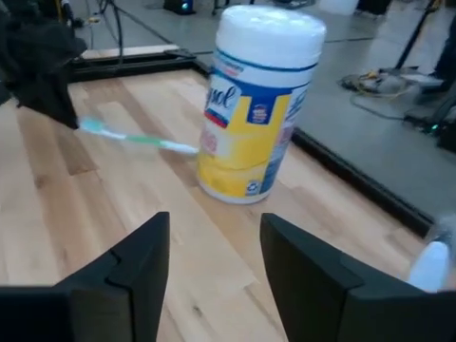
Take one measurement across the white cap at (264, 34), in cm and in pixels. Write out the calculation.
True size ≈ 9.9 cm
Edges: (219, 25), (321, 47)
Apparent size = √((321 - 219)² + (47 - 25)²) = 104 px
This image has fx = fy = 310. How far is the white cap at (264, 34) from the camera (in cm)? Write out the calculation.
Depth = focal length · true size / apparent size = 310 · 9.9 / 104 = 29.5 cm
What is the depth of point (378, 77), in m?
3.247
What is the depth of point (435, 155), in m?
2.291
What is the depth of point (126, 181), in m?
0.412
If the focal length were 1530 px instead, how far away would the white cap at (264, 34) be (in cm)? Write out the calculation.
Depth = focal length · true size / apparent size = 1530 · 9.9 / 104 = 145.6 cm
